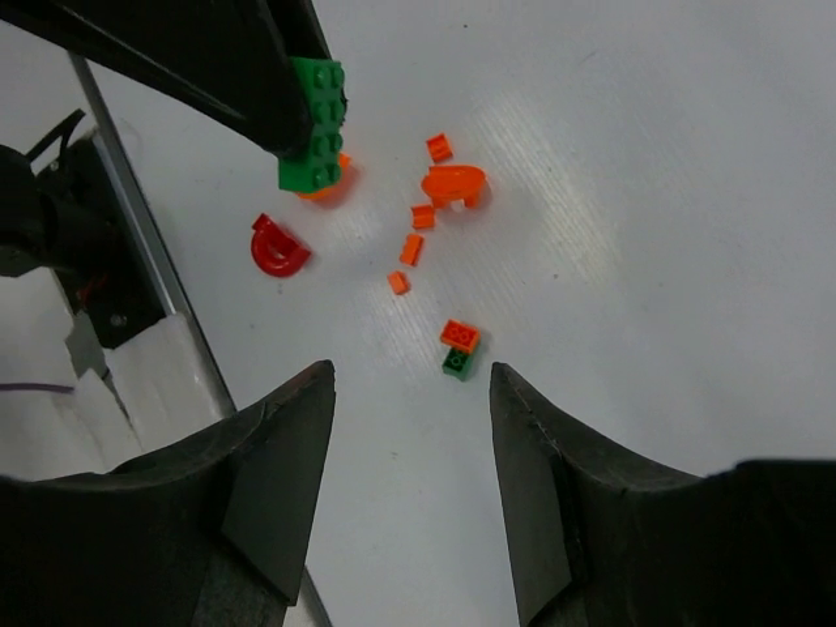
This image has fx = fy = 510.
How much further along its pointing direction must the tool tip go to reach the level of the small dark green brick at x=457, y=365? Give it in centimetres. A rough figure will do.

12 centimetres

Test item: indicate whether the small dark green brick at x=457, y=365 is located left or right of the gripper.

Right

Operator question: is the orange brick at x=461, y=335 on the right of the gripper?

Yes

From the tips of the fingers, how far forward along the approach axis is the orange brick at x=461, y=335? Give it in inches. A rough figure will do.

5 inches

